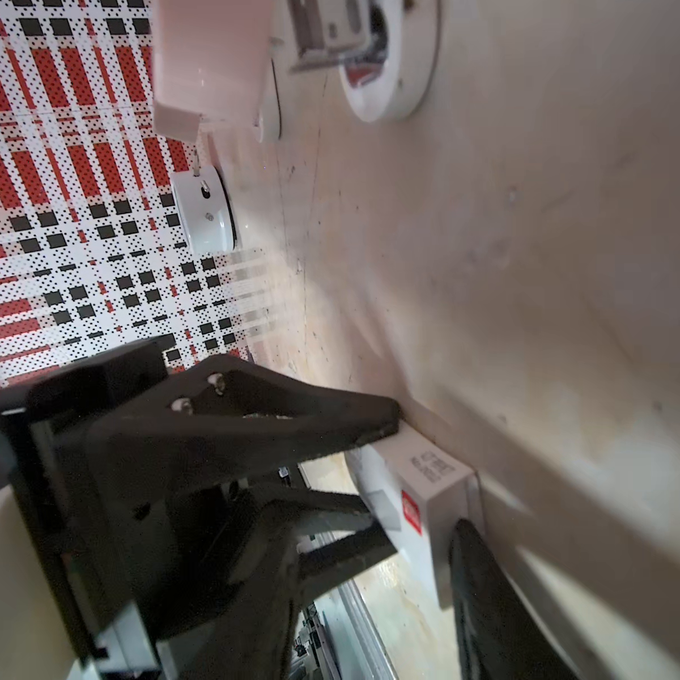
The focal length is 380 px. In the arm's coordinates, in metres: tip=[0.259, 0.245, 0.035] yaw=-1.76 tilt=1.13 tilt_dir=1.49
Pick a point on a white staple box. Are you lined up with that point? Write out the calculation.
White staple box: at (434, 485)
Going straight down, the gripper lands at: (457, 502)
Gap right in the image ≈ 0.001 m
Gap up in the image ≈ 0.015 m
Image right, in the arm's axes = (cos(yaw), sin(yaw)) = (cos(-1.76), sin(-1.76)) = (-0.188, -0.982)
Image up, in the arm's axes = (-sin(yaw), cos(yaw)) = (0.982, -0.188)
Move = gap right × image right + gap up × image up = 0.001 × (-0.188, -0.982) + 0.015 × (0.982, -0.188) = (0.015, -0.004) m
Target = tip + move = (0.259, 0.245) + (0.015, -0.004) = (0.274, 0.241) m
Distance to move = √(0.015² + (-0.004)²) = 0.016 m
Lined up (within 0.02 m)? 0.016 < 0.02, so yes
